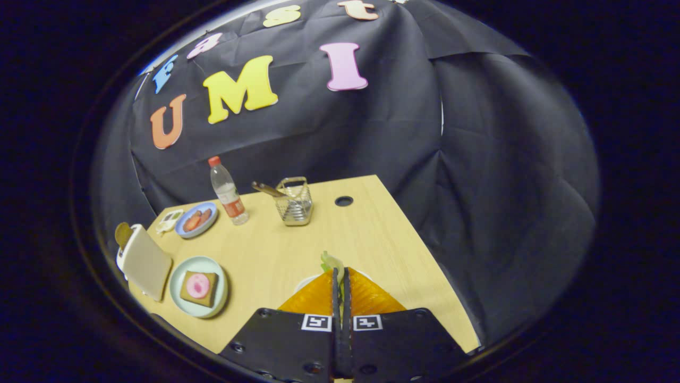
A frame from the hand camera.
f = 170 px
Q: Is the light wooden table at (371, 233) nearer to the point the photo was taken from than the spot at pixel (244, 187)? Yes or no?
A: yes
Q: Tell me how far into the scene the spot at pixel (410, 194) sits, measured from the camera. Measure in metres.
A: 0.858 metres
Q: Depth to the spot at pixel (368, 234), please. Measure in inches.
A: 15.1 inches
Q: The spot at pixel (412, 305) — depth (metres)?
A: 0.208 metres
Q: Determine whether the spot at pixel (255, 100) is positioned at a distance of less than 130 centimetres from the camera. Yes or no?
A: yes
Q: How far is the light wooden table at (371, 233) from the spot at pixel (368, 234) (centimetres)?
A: 0.7 centimetres
